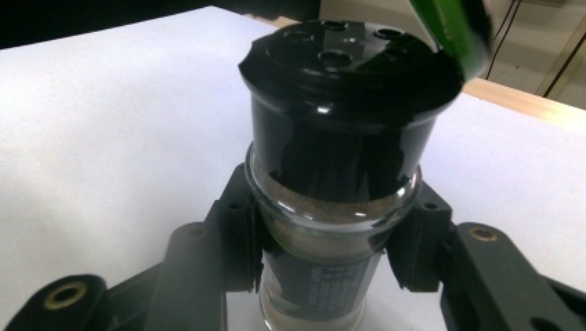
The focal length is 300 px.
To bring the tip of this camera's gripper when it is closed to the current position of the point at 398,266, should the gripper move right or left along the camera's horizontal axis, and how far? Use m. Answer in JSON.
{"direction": "right", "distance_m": 0.018}

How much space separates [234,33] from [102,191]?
0.887ft

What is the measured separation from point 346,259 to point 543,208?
16.8cm

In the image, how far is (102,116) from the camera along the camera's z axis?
22.2cm

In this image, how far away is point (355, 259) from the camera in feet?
0.199

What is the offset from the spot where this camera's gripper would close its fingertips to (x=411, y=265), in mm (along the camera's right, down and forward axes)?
(19, 17, -41)

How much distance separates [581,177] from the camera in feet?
0.615

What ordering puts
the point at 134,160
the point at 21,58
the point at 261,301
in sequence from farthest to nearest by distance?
the point at 21,58 > the point at 134,160 > the point at 261,301

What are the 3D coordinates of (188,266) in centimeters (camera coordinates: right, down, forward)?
(-1.9, 1.8, 5.4)

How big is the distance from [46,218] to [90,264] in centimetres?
4.3

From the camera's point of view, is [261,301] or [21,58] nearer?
[261,301]

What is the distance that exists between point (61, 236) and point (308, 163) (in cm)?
15.3

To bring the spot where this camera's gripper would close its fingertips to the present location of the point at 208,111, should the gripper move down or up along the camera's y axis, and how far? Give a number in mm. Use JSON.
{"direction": "up", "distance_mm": 49}

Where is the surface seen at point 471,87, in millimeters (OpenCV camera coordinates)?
(198, -86, 330)

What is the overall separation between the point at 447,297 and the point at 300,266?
0.108ft

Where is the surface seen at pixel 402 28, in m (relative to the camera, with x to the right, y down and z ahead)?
(0.457, -0.568, 1.238)

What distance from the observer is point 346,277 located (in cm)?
6.5

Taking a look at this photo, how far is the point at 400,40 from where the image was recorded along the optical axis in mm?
49

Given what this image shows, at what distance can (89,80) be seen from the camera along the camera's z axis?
0.872 ft

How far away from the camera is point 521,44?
41.28 inches

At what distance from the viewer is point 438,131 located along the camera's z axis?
22.0cm

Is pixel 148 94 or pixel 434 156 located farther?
pixel 148 94

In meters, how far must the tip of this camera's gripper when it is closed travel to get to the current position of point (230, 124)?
0.125

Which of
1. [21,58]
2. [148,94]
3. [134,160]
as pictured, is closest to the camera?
[134,160]

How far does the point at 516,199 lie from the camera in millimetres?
172

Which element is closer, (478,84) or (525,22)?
(478,84)

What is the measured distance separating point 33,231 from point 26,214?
1.4 centimetres
